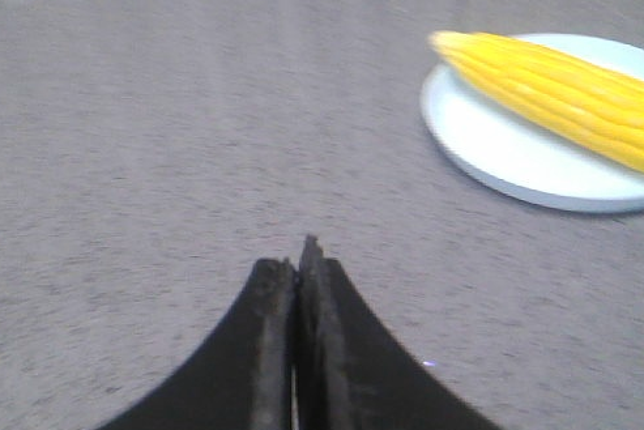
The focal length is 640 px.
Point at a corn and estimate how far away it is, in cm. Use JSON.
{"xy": [617, 115], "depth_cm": 37.6}
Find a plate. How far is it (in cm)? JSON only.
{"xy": [517, 158], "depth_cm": 41.0}
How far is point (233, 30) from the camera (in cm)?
59.7
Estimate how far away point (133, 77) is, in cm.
54.5
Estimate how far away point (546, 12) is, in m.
0.567
